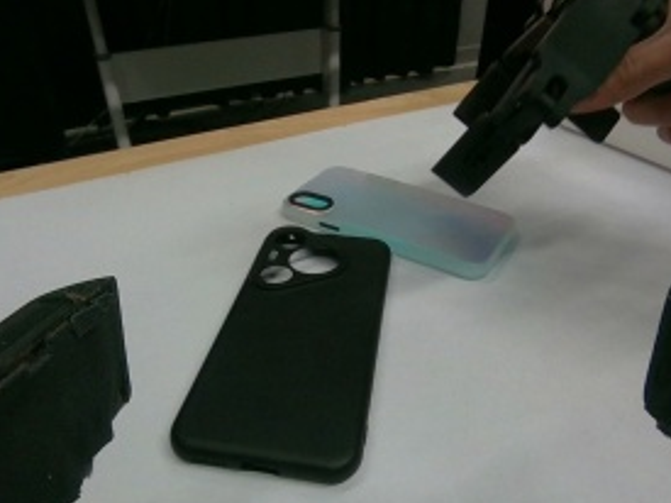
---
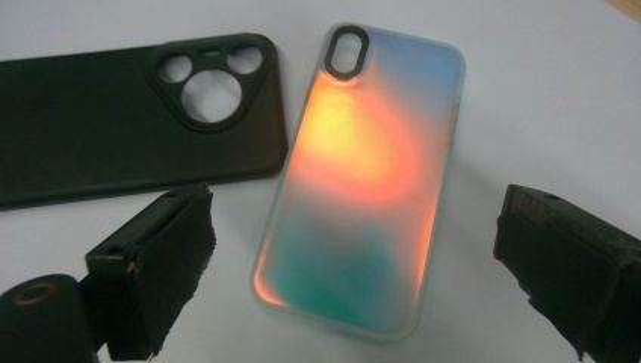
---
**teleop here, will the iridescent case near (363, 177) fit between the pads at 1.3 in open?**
No.

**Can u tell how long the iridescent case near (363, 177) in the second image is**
~5.8 in.

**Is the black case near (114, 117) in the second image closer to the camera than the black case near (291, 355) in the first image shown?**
Yes.

